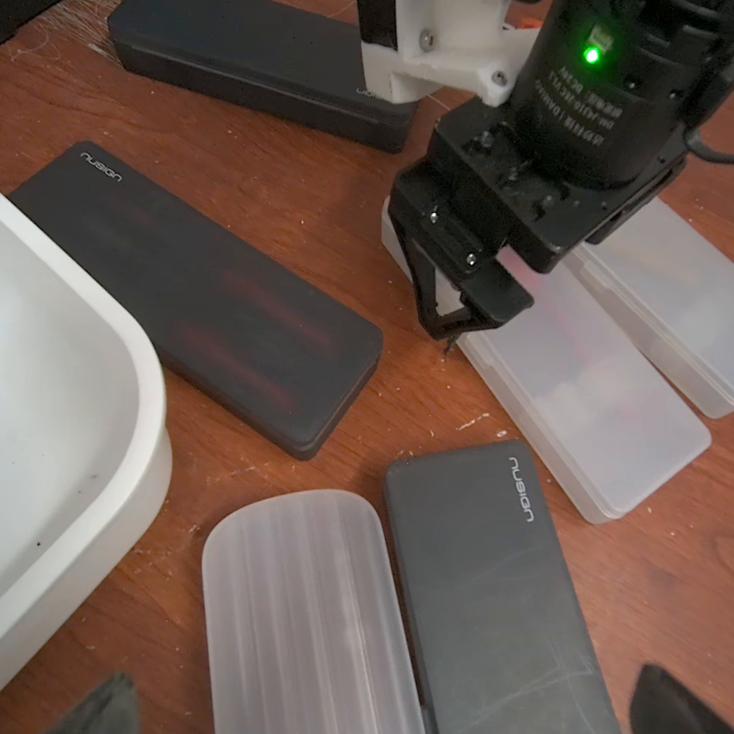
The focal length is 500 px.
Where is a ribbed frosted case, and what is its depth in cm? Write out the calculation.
Pixel: (304, 661)
Edges: (210, 673), (409, 660)
Apparent span = √((409 - 210)² + (673 - 660)²) = 199 px
True span ≈ 7.6 cm
Depth = focal length × true span / apparent span = 500 × 7.6 / 199 = 19.1 cm
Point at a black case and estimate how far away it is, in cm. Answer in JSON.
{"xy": [505, 637], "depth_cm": 19.6}
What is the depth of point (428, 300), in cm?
24.2
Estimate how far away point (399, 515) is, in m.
0.211
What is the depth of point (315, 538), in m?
0.211
